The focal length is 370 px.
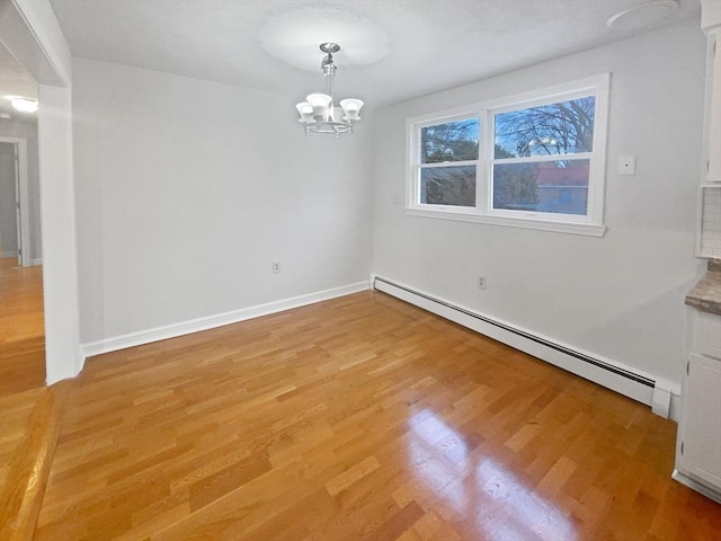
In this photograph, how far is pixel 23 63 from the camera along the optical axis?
1985mm

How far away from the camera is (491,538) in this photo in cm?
147

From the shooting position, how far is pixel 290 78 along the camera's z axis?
3178mm

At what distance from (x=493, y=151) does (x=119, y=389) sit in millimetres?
3501

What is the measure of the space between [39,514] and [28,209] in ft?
21.1

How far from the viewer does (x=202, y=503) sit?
1.62 m

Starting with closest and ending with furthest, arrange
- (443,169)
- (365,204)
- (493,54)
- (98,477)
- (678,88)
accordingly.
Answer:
(98,477), (678,88), (493,54), (443,169), (365,204)

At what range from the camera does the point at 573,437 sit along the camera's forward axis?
2.05 metres

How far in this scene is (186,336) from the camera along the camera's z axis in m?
3.41

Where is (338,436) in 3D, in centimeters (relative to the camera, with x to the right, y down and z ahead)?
(-12, 93, 207)

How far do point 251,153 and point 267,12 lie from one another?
172 centimetres

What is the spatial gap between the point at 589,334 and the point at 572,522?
1.49m

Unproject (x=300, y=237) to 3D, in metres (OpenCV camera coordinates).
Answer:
(-0.67, -0.37, 4.12)

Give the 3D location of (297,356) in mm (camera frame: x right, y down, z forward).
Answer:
(-509, 701, 3020)

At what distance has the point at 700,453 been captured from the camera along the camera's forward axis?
164 centimetres

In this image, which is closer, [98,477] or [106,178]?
[98,477]

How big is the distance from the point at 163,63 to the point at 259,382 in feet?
8.26

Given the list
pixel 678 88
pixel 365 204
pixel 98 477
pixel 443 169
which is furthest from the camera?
pixel 365 204

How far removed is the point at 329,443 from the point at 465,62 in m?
2.79

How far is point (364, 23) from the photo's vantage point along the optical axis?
2137 mm

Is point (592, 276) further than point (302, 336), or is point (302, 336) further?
point (302, 336)

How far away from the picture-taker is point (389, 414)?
2.28 meters
